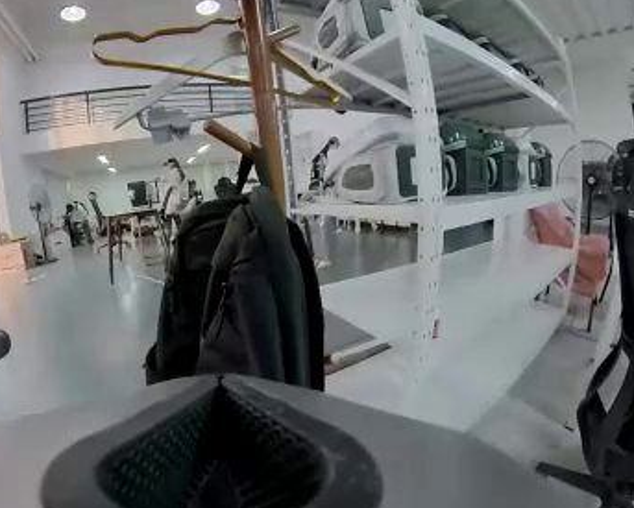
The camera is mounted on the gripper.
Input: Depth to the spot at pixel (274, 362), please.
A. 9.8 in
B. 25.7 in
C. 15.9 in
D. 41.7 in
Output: A. 9.8 in
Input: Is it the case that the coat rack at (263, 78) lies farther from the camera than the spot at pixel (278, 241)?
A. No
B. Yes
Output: B. Yes
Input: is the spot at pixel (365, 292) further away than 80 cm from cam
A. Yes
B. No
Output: A. Yes
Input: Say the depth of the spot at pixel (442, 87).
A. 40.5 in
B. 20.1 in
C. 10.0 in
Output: A. 40.5 in
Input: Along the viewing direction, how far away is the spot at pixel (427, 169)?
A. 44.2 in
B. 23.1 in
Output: B. 23.1 in
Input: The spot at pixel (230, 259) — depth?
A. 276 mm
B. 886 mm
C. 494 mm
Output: A. 276 mm
